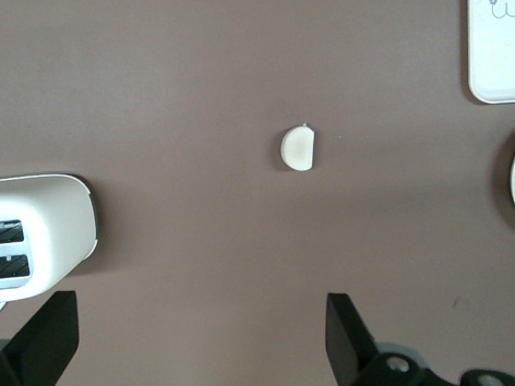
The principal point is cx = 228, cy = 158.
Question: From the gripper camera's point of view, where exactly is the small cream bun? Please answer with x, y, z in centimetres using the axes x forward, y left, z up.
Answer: [58.9, -9.8, 1.3]

